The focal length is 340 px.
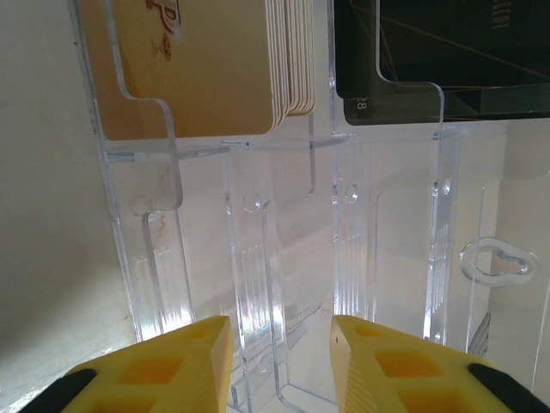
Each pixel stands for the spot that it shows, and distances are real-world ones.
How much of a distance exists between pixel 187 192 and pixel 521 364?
2.456 feet

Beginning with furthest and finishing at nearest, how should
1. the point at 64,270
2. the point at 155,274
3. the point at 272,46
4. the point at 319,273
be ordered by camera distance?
the point at 319,273, the point at 155,274, the point at 64,270, the point at 272,46

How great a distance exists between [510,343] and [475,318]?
0.171 metres

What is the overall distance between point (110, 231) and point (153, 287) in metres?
0.025

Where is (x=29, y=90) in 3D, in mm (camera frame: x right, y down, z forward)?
(-61, -28, 83)

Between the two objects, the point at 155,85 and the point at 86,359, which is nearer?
the point at 155,85

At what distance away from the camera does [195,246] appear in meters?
0.125

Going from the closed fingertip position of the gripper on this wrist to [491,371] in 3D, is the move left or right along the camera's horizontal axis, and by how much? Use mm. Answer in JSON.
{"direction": "right", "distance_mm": 38}

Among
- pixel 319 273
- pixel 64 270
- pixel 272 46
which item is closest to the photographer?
pixel 272 46

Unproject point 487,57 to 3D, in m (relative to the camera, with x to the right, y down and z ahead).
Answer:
(0.051, -0.036, 0.081)

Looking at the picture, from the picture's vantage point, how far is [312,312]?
18.5 cm

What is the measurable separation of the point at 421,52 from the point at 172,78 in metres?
0.063

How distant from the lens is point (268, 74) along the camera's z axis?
0.065 metres

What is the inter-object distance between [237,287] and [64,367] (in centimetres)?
6.2

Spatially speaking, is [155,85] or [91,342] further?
[91,342]

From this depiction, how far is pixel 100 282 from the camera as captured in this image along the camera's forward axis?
0.332 feet

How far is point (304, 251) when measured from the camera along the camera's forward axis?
0.566ft

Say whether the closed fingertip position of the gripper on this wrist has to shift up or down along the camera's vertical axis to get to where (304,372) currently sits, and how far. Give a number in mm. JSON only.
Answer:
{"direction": "down", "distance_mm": 59}

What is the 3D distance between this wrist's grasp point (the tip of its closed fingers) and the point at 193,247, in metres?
0.048

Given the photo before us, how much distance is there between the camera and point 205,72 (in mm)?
71

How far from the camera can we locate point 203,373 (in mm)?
63

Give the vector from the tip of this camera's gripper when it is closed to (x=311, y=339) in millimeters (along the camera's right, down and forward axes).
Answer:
(19, 40, 95)

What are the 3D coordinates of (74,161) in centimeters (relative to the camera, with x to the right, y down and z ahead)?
(-5.5, -1.2, 9.2)

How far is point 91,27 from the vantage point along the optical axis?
0.084m

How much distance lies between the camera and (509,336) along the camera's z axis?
2.007 feet
